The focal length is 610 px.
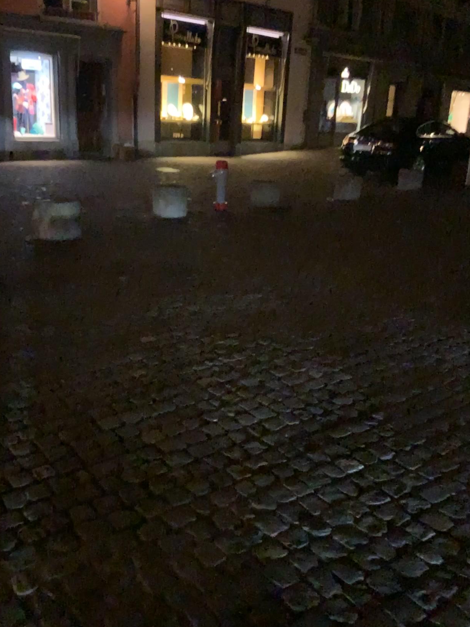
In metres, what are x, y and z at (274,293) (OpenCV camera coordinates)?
(0.29, -0.15, 4.57)

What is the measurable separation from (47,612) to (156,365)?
1.67 meters

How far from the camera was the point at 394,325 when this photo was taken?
398 centimetres

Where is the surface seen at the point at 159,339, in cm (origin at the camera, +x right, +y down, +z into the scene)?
(-45, 16, 361)

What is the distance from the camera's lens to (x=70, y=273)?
489 cm

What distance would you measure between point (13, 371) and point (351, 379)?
5.72 ft

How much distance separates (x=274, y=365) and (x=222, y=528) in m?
1.37

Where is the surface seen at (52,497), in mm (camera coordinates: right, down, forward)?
(-643, 650, 2166)

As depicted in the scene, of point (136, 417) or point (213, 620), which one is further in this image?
point (136, 417)

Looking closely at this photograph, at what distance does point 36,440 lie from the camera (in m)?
2.52

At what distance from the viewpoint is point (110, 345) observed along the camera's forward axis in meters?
3.51

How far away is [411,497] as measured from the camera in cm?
224

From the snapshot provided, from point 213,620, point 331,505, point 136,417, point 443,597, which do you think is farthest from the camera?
point 136,417

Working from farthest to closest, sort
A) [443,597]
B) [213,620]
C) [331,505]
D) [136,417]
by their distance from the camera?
[136,417] > [331,505] > [443,597] > [213,620]

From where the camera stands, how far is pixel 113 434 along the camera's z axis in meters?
2.58

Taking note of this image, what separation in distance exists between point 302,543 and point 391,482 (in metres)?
0.51

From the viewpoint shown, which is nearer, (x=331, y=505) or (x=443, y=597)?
(x=443, y=597)

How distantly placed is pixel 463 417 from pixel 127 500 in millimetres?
1578

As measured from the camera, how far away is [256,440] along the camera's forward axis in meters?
2.59

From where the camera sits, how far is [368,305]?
4367 millimetres

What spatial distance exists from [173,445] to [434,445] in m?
1.09

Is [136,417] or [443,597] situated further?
[136,417]

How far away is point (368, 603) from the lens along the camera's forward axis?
1.75 metres
